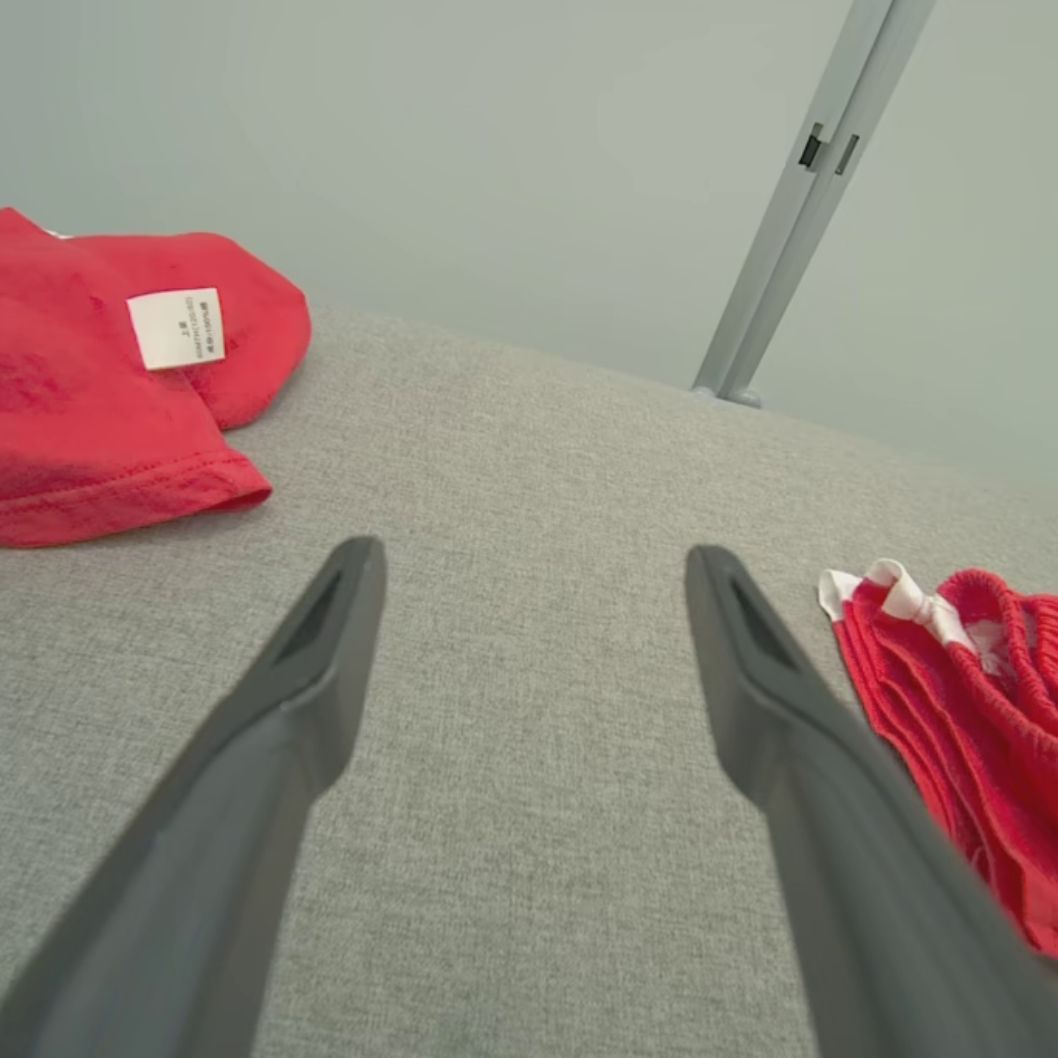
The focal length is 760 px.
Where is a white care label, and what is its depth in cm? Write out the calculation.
Pixel: (178, 316)
Edge pixels: (136, 334), (222, 322)
Apparent size = √((222 - 136)² + (334 - 322)²) = 87 px
Real size ≈ 2.8 cm
Depth = focal length × real size / apparent size = 760 × 2.8 / 87 = 24.5 cm
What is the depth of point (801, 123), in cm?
63.0
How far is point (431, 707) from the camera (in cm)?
21.5
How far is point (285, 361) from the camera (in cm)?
31.4
